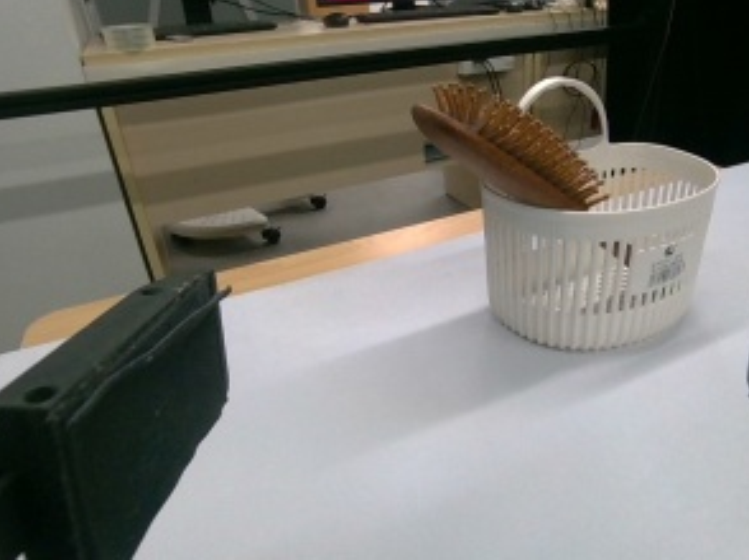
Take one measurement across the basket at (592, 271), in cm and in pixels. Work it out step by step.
Real size ≈ 14.3 cm
Opposite edges: (483, 193), (703, 248)
Size in pixels = √((703 − 483)² + (248 − 193)²) = 227 px
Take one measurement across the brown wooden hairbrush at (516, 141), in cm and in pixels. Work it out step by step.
Real size ≈ 4.4 cm
Opposite edges: (488, 181), (535, 117)
Size in pixels = √((535 − 488)² + (181 − 117)²) = 79 px
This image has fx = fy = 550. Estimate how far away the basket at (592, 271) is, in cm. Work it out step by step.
Distance from the camera = focal length × real size ÷ size in pixels = 550 × 14.3 ÷ 227 = 34.6 cm
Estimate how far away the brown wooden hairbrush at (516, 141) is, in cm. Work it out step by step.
Distance from the camera = focal length × real size ÷ size in pixels = 550 × 4.4 ÷ 79 = 30.6 cm
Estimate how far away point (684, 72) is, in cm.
145.1
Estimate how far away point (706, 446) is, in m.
0.283
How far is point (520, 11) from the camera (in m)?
1.659
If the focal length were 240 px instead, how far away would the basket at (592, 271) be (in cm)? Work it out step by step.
Distance from the camera = focal length × real size ÷ size in pixels = 240 × 14.3 ÷ 227 = 15.1 cm
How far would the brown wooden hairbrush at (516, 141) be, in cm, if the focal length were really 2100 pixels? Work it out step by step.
Distance from the camera = focal length × real size ÷ size in pixels = 2100 × 4.4 ÷ 79 = 117.0 cm
